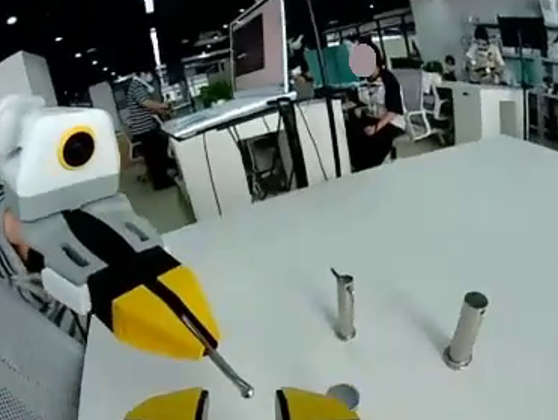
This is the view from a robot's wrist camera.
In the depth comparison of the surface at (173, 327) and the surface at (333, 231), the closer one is the surface at (173, 327).
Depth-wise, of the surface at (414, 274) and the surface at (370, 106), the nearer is the surface at (414, 274).
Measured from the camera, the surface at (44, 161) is 0.142 metres away.
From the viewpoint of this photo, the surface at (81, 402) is 0.214 metres away.
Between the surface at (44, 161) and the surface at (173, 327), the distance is 0.118 metres.
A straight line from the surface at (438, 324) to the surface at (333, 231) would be 0.220 metres long.
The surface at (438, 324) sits 0.257 metres from the camera.
